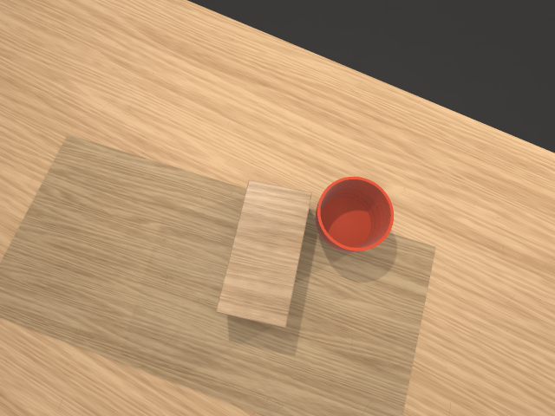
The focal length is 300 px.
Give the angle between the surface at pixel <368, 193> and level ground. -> 86 degrees
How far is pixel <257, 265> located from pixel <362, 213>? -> 130 millimetres
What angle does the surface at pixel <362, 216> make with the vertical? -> 90 degrees
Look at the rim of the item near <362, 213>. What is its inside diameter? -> 64 millimetres
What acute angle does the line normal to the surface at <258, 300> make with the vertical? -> 0 degrees
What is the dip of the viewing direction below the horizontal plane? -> 77 degrees
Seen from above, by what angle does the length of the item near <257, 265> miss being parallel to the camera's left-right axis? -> 78 degrees
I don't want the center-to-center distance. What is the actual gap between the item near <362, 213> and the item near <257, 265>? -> 7 millimetres
